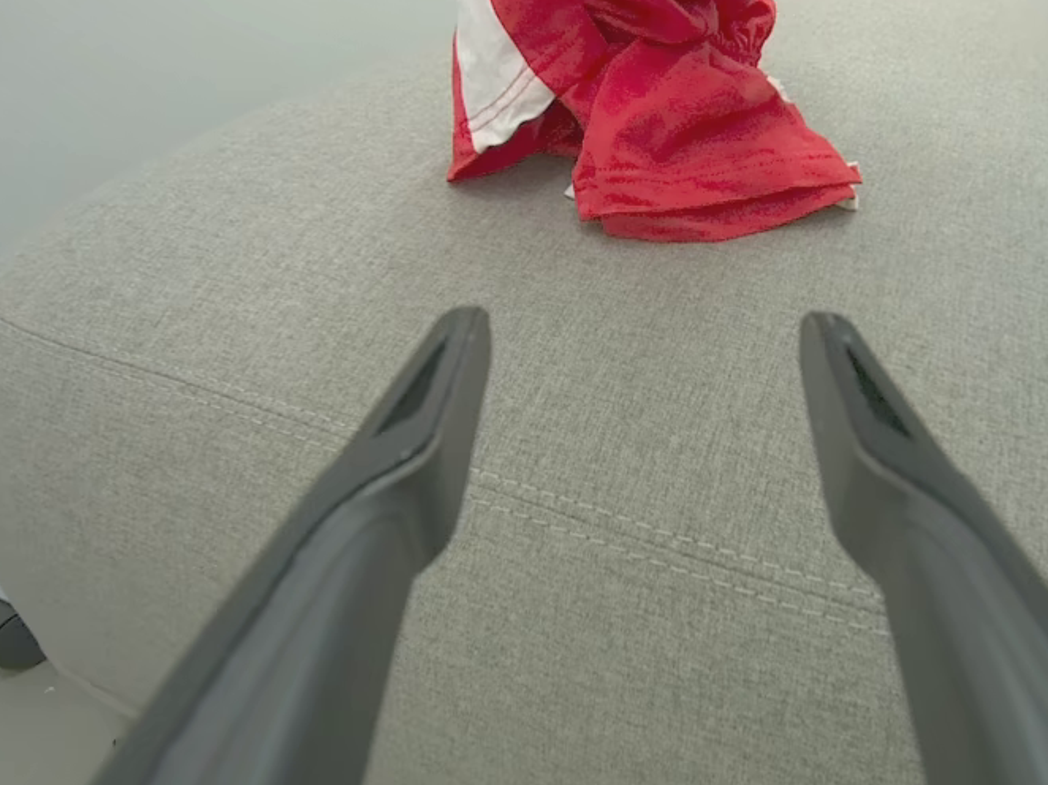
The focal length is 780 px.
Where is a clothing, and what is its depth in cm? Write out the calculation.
Pixel: (611, 35)
Edge pixels: (456, 25), (798, 112)
Apparent size = √((798 - 456)² + (112 - 25)²) = 353 px
True size ≈ 14.4 cm
Depth = focal length · true size / apparent size = 780 · 14.4 / 353 = 31.8 cm
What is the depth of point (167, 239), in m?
0.328
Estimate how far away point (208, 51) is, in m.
0.771
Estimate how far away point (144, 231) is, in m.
0.335
